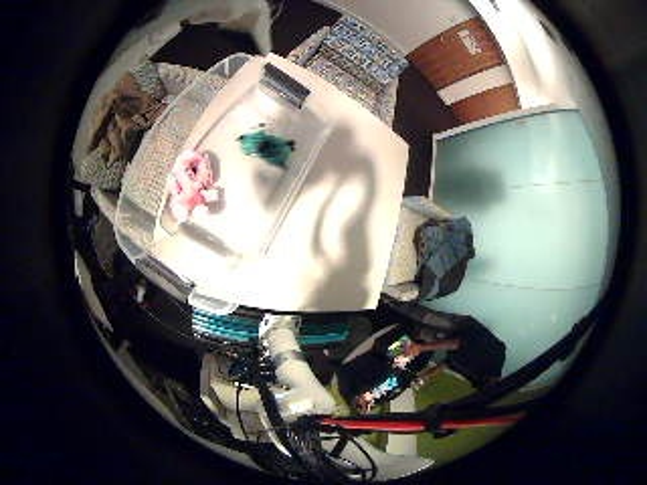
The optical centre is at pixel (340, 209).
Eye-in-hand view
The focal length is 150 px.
closer one? point (437, 294) / point (267, 77)
Answer: point (267, 77)
What's the camera's distance to point (306, 221)?
Answer: approximately 44.6 cm
Looking at this photo, what's the depth of point (470, 190)?
Answer: approximately 175.5 cm
Give me the depth of point (466, 188).
Answer: approximately 182.1 cm
Depth estimate for point (435, 116), please.
Answer: approximately 284.6 cm
Depth reading at point (304, 136)?
Answer: approximately 38.8 cm
